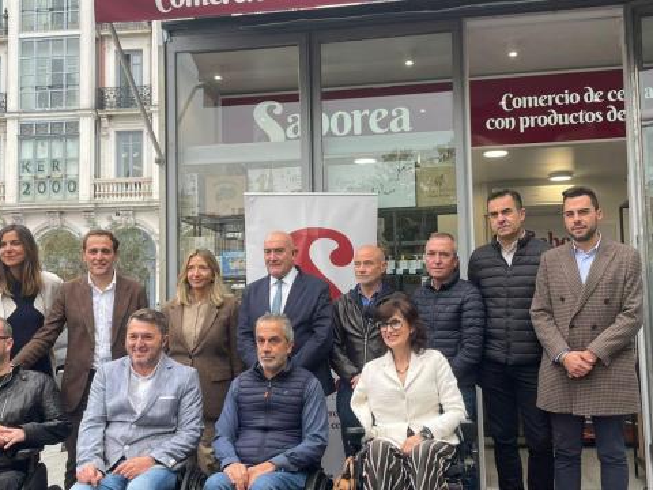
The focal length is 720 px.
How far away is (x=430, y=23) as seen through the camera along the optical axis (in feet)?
16.9

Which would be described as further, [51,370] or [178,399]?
[51,370]

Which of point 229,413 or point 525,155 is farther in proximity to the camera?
point 525,155

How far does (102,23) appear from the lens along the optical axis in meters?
4.75

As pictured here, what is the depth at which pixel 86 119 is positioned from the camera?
115ft

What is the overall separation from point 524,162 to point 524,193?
145cm

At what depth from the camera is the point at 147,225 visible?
33113 mm

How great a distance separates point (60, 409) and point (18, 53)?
36908 mm

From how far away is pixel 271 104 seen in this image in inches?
220

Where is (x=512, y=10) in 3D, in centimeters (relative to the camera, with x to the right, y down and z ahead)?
(130, -164, 497)

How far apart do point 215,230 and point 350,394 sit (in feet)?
6.89

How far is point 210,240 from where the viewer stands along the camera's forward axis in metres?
5.54

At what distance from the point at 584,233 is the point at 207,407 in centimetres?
224

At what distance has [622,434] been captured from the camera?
11.8 feet

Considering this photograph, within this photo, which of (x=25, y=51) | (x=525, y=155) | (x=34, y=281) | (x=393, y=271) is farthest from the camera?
(x=25, y=51)

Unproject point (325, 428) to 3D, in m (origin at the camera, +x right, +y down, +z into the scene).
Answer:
(0.00, 0.88, 3.44)

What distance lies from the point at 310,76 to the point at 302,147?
1.75 feet

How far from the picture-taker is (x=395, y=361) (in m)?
3.57

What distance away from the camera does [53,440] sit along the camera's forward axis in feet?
11.6

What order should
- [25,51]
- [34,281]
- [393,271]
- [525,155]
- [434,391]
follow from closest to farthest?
[434,391]
[34,281]
[393,271]
[525,155]
[25,51]

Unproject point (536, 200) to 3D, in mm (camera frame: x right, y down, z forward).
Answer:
(2564, -539, 8651)

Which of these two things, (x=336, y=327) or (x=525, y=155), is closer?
(x=336, y=327)

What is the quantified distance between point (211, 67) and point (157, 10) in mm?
1019
